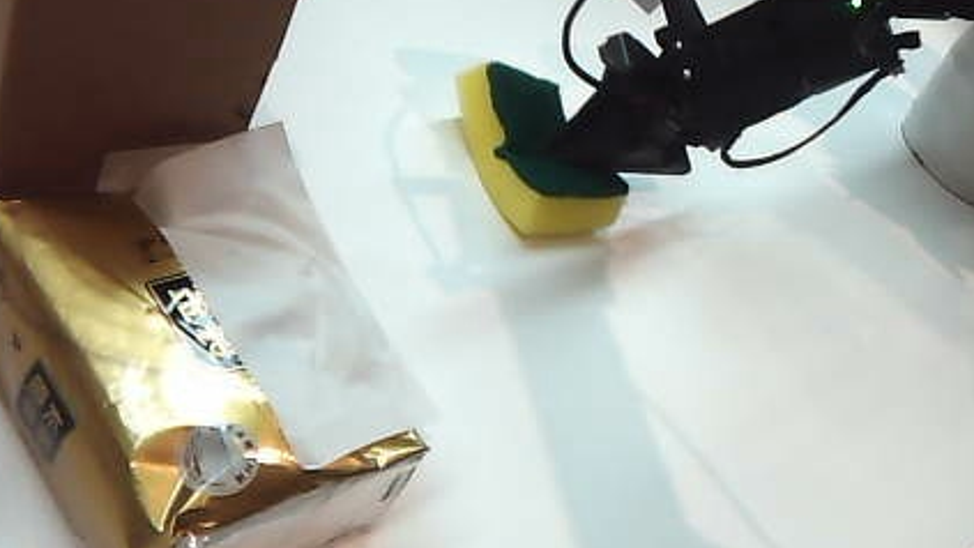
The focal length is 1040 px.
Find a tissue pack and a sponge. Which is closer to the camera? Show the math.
Tissue pack: at (148, 427), depth ≈ 31.8 cm
Sponge: at (512, 118), depth ≈ 56.8 cm
Comparison: 31.8 < 56.8
Answer: tissue pack
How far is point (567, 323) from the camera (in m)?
0.542
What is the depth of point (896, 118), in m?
0.966
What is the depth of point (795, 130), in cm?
83.4
